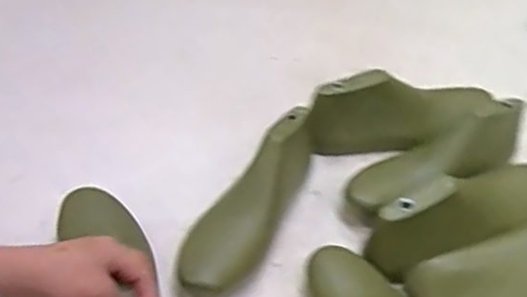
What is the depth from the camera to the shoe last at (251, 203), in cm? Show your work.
Edge pixels: (309, 110), (177, 280)
Physical size parallel to the image plane ≈ 23.0 cm
Size in the image = sqrt((309 - 177)^2 + (280 - 110)^2) = 215 px
Focal length ≈ 640 px
Distance = focal length * physical size / size in the image = 640 * 23.0 / 215 = 68.5 cm
